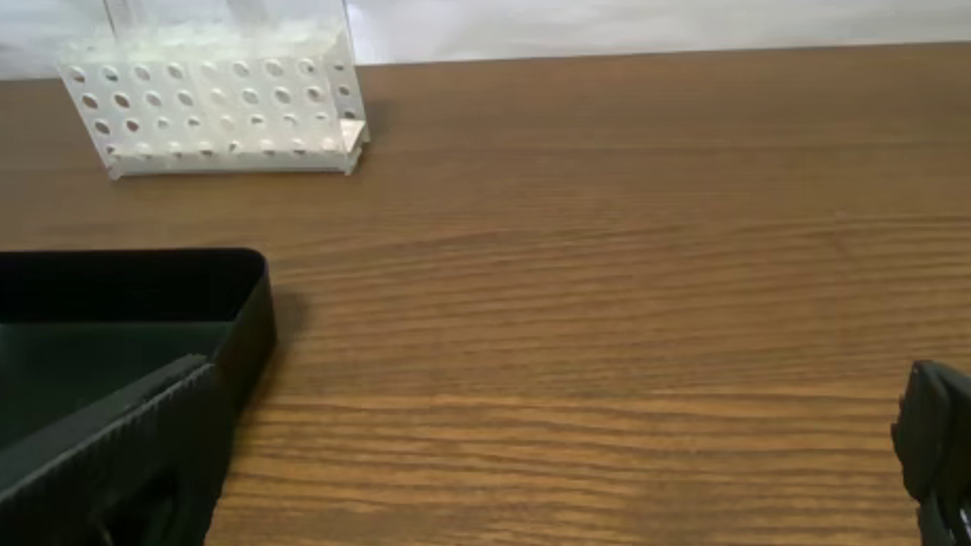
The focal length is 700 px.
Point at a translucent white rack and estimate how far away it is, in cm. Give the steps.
Position in the image: (199, 96)
Endpoints: (64, 80), (354, 73)
Size in pixels = sqrt((354 - 64)^2 + (80 - 73)^2) = 290 px
Real size ≈ 18.9 cm
Distance from the camera = focal length * real size / size in pixels = 700 * 18.9 / 290 = 45.6 cm
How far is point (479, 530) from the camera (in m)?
0.26
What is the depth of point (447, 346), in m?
0.34
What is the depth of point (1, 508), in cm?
6.2
